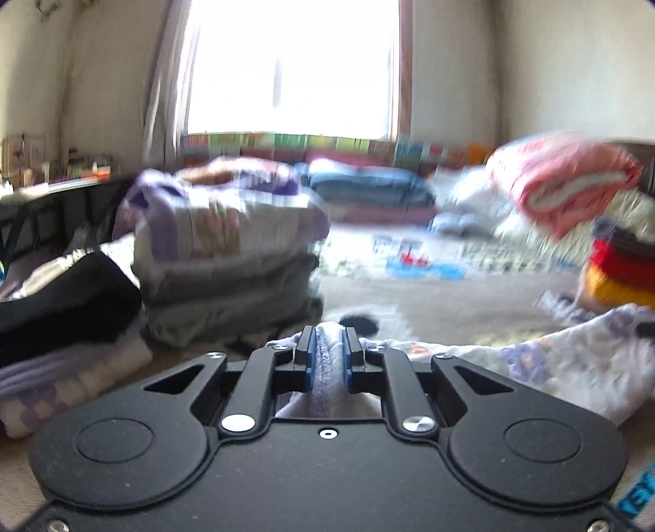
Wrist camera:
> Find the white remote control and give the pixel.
Not in the image.
> Find a pink blanket roll and give the pixel.
[569, 184]
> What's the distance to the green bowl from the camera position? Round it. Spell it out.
Can't see any green bowl.
